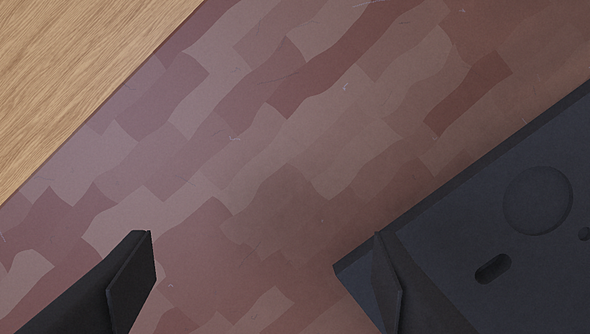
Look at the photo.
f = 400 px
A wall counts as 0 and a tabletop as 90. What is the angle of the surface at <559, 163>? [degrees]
about 90 degrees
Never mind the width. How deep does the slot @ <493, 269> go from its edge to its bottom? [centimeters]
about 1.3 centimetres
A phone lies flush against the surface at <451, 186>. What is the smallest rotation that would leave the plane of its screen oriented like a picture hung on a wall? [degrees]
about 0 degrees
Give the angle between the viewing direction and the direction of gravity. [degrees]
about 10 degrees
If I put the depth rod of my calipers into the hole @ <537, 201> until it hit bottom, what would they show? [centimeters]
about 0.3 centimetres
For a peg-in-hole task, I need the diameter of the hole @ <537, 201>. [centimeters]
about 3.9 centimetres
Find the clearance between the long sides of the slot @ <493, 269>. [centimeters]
about 1.1 centimetres
